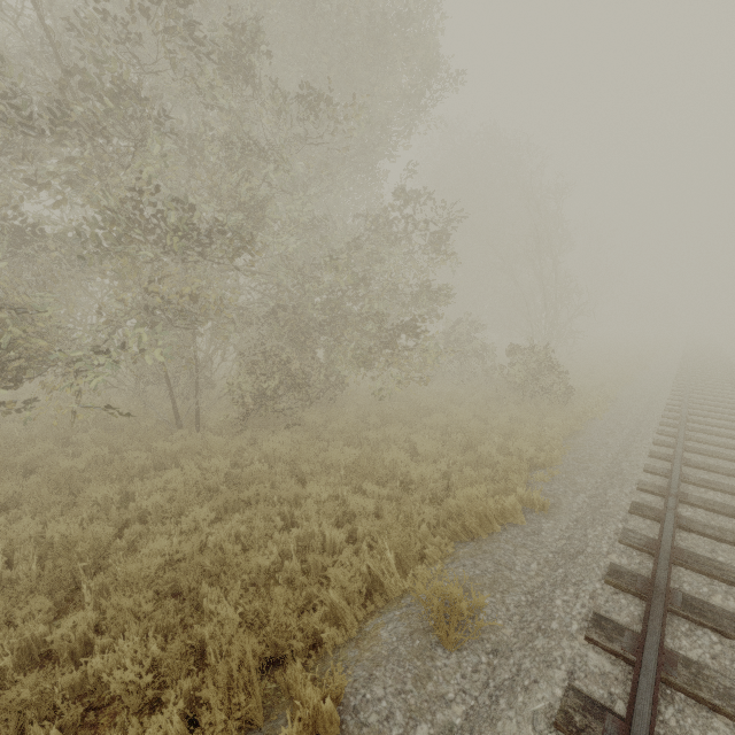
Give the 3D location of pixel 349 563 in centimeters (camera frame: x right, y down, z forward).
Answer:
(-25, 273, 512)

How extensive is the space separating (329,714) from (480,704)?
1252 millimetres

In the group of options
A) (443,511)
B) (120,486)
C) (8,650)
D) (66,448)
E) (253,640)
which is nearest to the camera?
(253,640)

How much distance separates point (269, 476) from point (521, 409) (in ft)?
27.3

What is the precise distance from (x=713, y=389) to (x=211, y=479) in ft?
60.5

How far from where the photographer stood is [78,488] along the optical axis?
22.9 ft

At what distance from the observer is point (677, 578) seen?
14.2ft

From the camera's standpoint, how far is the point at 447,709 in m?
2.99

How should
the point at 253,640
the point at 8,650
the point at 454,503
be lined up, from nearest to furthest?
the point at 253,640 < the point at 8,650 < the point at 454,503

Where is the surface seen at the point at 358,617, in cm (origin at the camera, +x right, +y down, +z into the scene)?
(-10, 290, 427)

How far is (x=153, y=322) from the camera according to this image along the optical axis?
26.0 feet

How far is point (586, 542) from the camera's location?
16.4 feet

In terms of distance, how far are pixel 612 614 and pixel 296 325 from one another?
947cm

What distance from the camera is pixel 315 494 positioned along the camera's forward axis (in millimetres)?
6367

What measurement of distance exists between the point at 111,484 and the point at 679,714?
834 cm

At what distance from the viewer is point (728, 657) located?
3.36 metres

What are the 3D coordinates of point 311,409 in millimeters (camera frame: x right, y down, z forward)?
(-1615, 1215, 10656)

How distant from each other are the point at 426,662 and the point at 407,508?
302 centimetres

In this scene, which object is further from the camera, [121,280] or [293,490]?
[121,280]

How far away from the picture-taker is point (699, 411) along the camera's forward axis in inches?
456

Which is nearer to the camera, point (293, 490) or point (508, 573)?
point (508, 573)

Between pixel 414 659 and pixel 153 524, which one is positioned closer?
pixel 414 659
